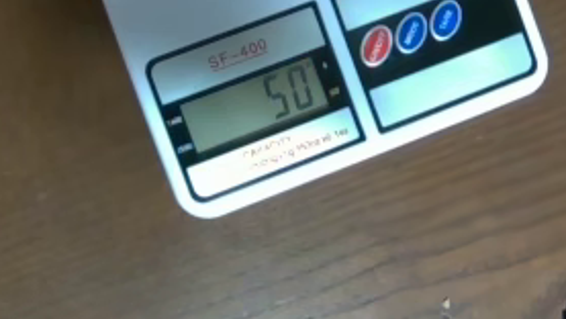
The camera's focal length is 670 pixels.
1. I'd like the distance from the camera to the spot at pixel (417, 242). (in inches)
Roughly 10.7 inches from the viewpoint.
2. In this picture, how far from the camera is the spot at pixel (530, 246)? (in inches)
Approximately 10.9 inches.
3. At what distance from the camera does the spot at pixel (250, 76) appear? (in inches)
Looks like 9.7 inches.
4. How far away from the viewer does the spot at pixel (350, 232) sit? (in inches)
10.6 inches from the camera.
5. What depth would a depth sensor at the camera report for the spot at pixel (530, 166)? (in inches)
That's 11.0 inches.
